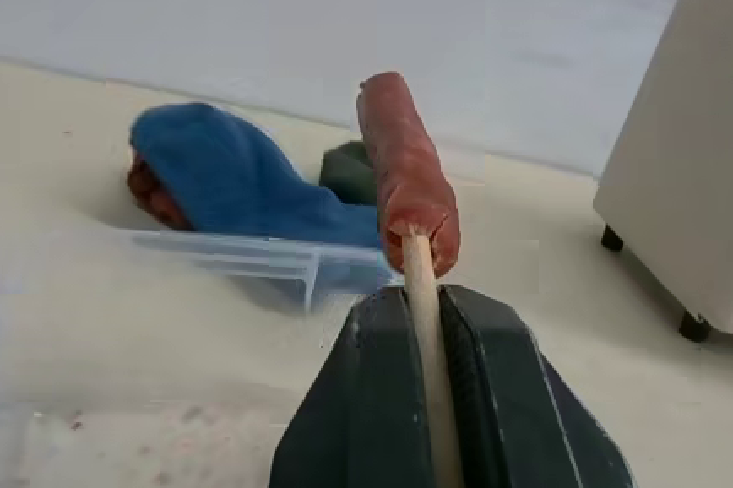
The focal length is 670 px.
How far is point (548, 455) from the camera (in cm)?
6.2
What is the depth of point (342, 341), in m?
0.079
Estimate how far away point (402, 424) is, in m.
0.064
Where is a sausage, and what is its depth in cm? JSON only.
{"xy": [416, 198], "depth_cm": 11.7}
